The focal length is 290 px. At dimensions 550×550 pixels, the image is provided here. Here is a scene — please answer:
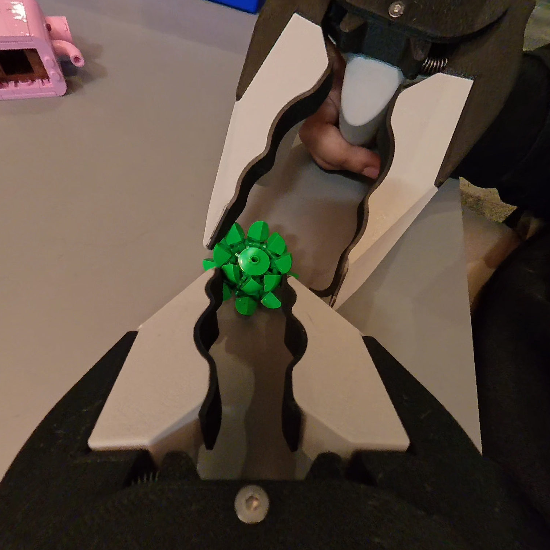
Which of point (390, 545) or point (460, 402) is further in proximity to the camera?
point (460, 402)

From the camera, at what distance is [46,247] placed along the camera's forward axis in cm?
15.8

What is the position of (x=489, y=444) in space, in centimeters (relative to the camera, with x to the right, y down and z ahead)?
(12.2, 9.8, 16.7)

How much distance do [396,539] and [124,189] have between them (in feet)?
0.677

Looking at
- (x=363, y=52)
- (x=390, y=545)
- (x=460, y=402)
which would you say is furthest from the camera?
(x=460, y=402)

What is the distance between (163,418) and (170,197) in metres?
0.158

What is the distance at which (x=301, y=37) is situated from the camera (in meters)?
0.132

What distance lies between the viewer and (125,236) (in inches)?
6.78

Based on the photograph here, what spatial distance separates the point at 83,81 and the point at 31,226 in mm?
126

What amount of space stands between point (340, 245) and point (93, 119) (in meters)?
0.190

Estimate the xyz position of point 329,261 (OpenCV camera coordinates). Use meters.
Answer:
(0.035, -0.008, 0.198)

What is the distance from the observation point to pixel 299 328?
99 millimetres

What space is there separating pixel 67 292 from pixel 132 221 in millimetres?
56

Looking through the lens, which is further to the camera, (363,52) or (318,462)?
(363,52)

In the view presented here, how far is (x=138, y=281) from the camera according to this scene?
161 millimetres

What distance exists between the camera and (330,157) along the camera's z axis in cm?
19.5

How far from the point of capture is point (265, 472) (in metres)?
0.133

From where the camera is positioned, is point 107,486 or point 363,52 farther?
point 363,52

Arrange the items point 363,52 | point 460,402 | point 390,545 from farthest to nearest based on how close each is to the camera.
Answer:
point 460,402, point 363,52, point 390,545

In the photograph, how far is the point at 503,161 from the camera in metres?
0.243

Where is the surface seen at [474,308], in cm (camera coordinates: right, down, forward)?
(14.9, 2.7, 23.0)

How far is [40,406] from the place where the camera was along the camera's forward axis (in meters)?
0.123
